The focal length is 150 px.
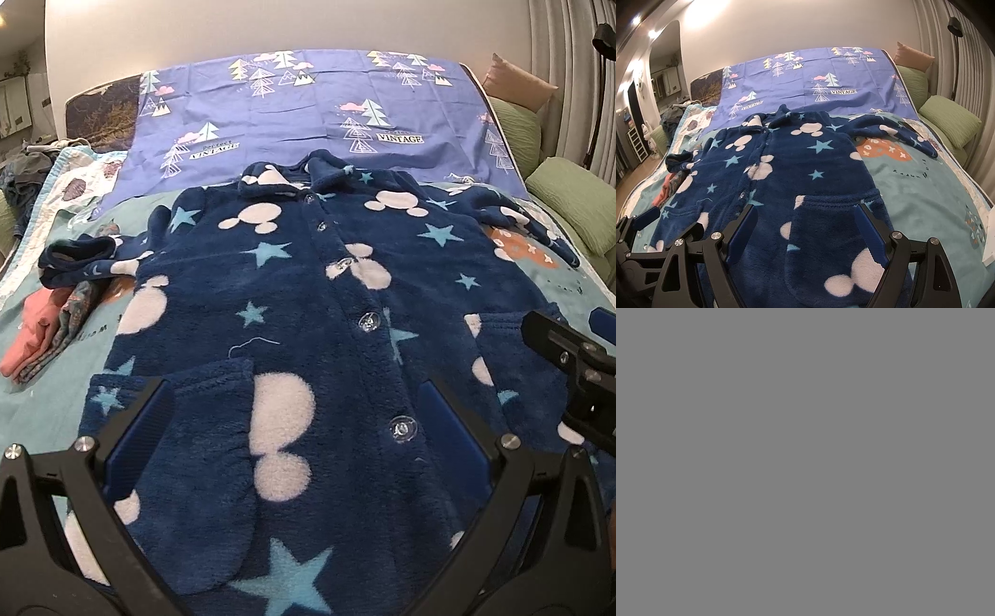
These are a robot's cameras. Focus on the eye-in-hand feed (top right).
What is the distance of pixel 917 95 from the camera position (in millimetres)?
844

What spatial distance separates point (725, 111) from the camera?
3.002ft

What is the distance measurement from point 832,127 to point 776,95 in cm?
64.7

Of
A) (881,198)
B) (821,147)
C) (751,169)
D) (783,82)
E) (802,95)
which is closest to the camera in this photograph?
(881,198)

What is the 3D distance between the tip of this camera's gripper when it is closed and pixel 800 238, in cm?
5.7

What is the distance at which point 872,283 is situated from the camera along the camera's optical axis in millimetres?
102

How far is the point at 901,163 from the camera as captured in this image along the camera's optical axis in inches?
10.68

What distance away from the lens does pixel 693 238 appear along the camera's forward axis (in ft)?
0.301

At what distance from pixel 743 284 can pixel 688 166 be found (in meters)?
0.393

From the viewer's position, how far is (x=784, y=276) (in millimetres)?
124

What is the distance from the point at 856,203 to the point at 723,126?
2.714 feet

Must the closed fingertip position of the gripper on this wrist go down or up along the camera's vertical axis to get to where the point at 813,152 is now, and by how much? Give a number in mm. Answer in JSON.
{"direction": "up", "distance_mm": 66}

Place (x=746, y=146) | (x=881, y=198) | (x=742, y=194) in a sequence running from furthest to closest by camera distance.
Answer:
(x=746, y=146) → (x=742, y=194) → (x=881, y=198)

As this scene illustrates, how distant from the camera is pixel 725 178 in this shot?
26.2cm

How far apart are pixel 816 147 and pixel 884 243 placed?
0.875 ft

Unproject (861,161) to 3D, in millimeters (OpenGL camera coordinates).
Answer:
(101, 9, -258)

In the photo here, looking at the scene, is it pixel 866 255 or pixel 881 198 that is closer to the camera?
pixel 866 255

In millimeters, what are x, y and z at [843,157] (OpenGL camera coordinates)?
(71, 17, -278)

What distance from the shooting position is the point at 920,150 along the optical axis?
1.167 ft

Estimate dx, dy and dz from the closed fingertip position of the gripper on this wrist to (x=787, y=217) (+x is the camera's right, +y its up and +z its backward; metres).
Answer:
(-0.027, -0.031, -0.057)

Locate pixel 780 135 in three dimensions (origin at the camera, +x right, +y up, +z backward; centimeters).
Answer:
(-7.2, 8.2, -38.6)

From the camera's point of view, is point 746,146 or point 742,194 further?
point 746,146

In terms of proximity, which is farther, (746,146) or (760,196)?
(746,146)

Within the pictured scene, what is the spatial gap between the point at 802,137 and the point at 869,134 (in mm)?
177

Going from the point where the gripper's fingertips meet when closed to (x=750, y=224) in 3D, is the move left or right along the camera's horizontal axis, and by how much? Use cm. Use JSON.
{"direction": "left", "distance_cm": 4.3}

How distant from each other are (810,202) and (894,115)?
0.637 meters

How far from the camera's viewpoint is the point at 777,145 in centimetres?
34.3
